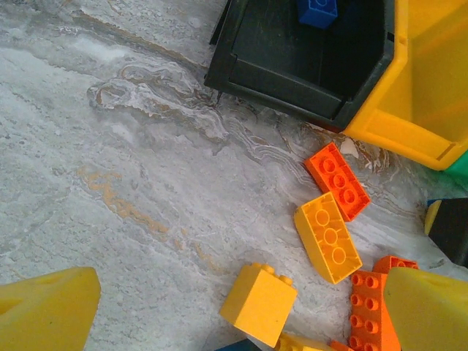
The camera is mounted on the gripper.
Leave the rightmost of the two items and take the other. Which one gets taken, the yellow cube lego at x=257, y=303 or the orange lego at x=336, y=179?
=> the yellow cube lego
Is it true that the blue lego at x=316, y=11 is closer to the camera than the yellow cube lego at x=257, y=303?
=> no
Imagine arms parked at each side of the frame. Which arm, right or left, would need to stretch more to reach the yellow-orange bin at x=431, y=73?
=> left
Would the overturned yellow lego at x=327, y=235 survive a crop that discards the left half of the image?
=> yes
